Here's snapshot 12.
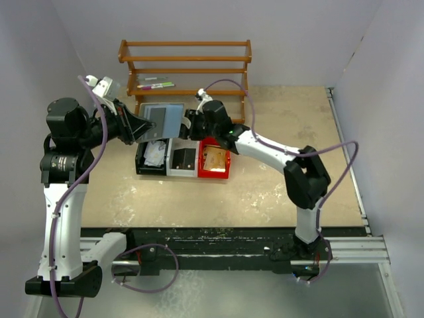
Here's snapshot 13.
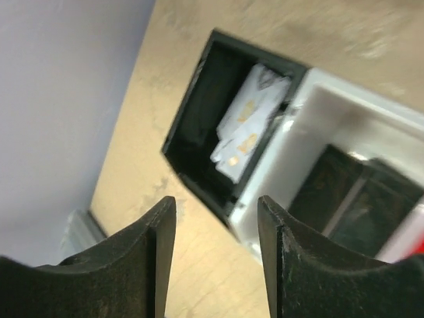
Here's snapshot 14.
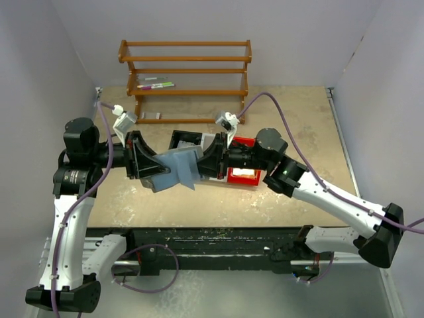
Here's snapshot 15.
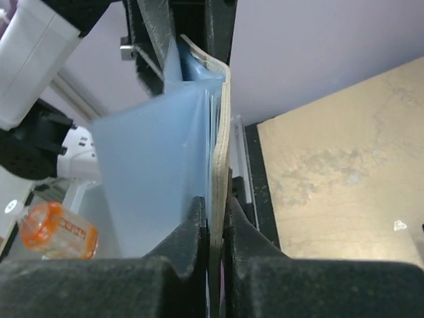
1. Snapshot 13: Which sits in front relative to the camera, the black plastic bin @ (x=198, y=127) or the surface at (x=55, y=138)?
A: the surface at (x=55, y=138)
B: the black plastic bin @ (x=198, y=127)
B
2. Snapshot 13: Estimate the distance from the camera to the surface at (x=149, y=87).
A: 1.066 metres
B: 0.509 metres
B
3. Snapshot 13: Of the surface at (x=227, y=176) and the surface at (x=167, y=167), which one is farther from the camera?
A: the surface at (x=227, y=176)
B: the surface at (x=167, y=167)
B
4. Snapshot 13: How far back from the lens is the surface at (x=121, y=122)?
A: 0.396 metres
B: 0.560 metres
B
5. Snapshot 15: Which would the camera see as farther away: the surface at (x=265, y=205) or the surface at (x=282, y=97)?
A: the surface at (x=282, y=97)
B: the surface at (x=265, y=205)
A
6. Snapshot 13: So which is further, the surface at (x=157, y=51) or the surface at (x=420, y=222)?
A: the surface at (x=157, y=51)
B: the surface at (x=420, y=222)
A
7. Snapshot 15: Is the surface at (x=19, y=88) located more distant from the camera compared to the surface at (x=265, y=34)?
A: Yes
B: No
B
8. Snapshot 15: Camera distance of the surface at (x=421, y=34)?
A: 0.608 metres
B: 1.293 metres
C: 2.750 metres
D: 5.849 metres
A
